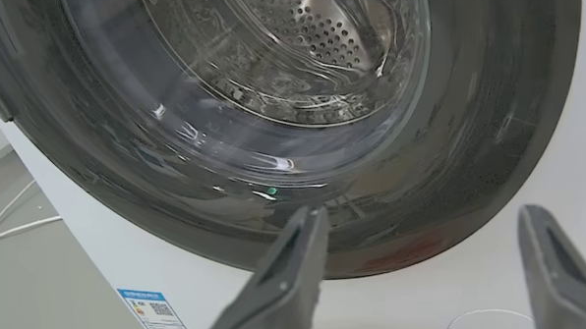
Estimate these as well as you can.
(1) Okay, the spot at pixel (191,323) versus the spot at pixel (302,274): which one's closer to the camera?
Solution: spot at pixel (302,274)
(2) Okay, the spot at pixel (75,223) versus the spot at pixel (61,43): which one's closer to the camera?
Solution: spot at pixel (61,43)
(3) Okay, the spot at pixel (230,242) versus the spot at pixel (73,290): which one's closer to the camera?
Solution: spot at pixel (230,242)
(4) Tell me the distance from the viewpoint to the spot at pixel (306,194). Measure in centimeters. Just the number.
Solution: 46.4
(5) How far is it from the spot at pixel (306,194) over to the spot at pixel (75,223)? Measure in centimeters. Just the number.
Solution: 32.9
